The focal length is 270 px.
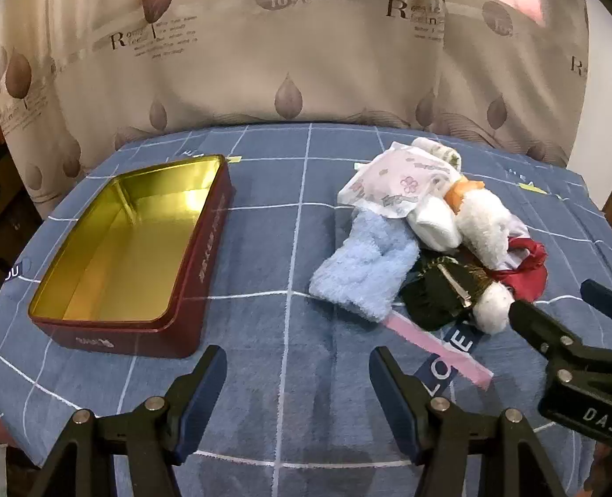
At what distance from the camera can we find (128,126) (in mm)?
488

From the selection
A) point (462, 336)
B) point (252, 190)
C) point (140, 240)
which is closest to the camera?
point (462, 336)

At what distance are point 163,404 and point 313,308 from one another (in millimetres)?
144

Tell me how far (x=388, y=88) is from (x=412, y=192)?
35.8 cm

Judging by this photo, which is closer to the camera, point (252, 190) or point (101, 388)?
point (101, 388)

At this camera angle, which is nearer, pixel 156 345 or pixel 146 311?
pixel 156 345

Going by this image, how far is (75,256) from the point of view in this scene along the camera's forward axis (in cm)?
22.2

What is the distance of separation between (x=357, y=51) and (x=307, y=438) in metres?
0.544

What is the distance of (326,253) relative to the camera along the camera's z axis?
245mm

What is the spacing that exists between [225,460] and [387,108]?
568 millimetres

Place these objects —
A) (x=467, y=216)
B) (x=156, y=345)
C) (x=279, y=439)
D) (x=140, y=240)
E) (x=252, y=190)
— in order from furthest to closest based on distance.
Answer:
(x=252, y=190)
(x=140, y=240)
(x=467, y=216)
(x=156, y=345)
(x=279, y=439)

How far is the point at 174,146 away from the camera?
46.6 centimetres

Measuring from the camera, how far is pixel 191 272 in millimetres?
184

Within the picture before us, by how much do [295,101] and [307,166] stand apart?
7.48 inches

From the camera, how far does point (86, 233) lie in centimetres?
24.3

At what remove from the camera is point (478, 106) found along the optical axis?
1.407ft

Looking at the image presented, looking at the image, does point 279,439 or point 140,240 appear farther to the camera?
point 140,240

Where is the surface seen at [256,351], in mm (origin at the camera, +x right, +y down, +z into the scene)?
(-34, 71, 175)

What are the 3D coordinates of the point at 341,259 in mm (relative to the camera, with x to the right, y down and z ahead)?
(26, 8, 193)

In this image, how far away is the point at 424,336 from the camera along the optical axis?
18.4 centimetres

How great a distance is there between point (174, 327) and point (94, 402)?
4.25 inches

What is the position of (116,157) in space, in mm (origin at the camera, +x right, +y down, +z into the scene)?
(-408, -211, 462)

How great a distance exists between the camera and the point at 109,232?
28.4cm
